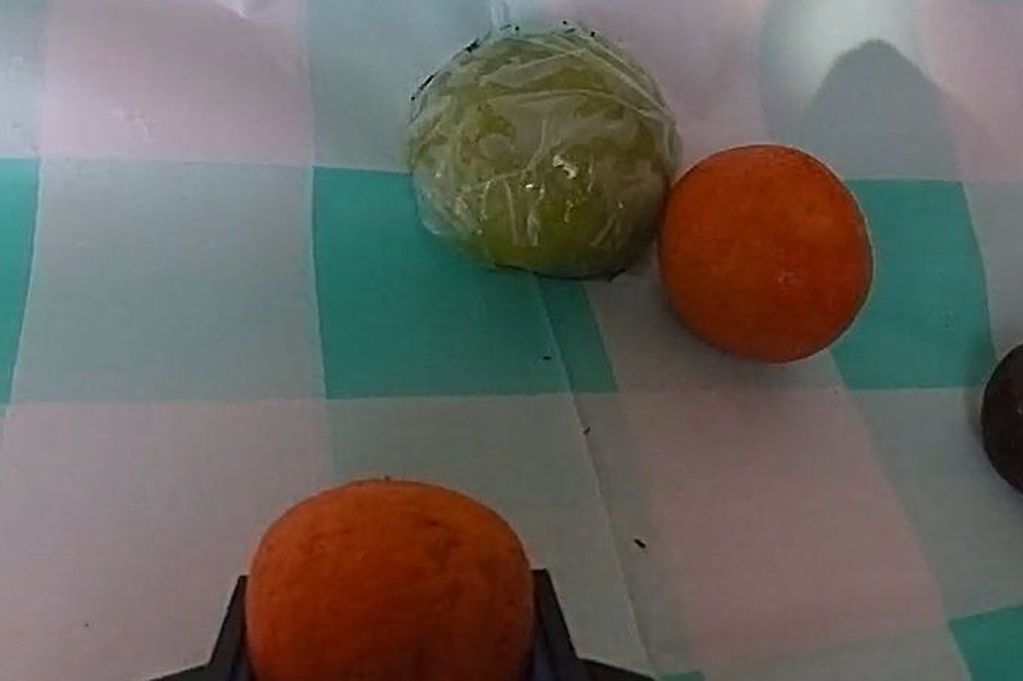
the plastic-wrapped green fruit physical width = 5.5 centimetres.
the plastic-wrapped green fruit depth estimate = 16.6 centimetres.
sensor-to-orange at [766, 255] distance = 16.0 centimetres.
